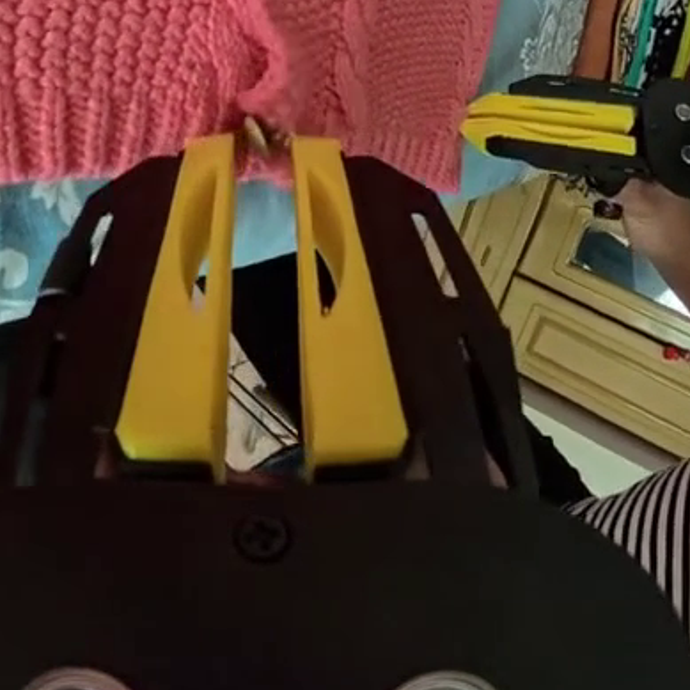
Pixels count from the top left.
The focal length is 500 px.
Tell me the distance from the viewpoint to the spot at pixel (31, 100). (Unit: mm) 117 mm
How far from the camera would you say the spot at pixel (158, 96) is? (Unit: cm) 15.4 cm
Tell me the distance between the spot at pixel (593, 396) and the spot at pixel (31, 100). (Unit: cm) 235.3 cm
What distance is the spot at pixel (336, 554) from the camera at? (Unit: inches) 2.3 in
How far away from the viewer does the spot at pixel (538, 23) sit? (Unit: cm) 49.8 cm
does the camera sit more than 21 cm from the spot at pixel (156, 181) no
